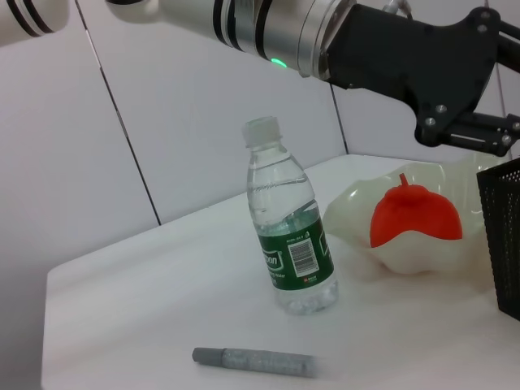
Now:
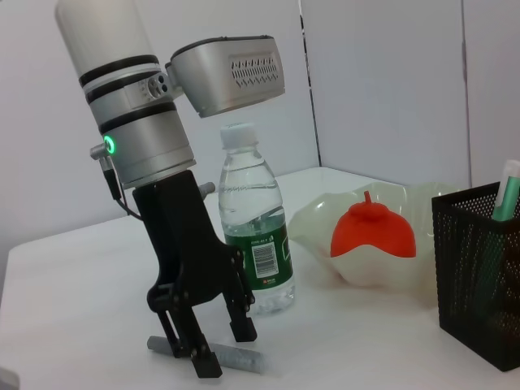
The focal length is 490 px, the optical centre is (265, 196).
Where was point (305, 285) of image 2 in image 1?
[347, 279]
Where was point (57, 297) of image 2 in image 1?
[98, 316]
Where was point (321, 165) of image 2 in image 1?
[348, 152]
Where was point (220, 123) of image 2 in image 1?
[241, 121]
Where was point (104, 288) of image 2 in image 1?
[144, 302]
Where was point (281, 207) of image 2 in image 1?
[314, 201]
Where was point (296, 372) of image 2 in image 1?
[351, 373]
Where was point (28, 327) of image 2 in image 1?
[73, 349]
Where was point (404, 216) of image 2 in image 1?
[445, 195]
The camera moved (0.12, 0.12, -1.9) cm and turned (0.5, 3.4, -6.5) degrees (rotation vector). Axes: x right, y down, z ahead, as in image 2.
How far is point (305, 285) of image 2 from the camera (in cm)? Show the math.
Match in image 1: (347, 279)
Lens distortion: small
Without the rotation = (347, 279) rotated by (-0.5, -3.4, 6.5) degrees = (307, 290)
Shift in y = 290 - 285 = 5 px, too small to triangulate
Depth ≈ 51.3 cm
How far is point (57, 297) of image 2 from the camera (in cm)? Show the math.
Match in image 1: (98, 316)
Lens distortion: small
Without the rotation = (98, 316) rotated by (-0.5, -3.4, 6.5) degrees = (51, 302)
Shift in x = 51 - 57 = -6 px, too small to triangulate
Depth ≈ 58.2 cm
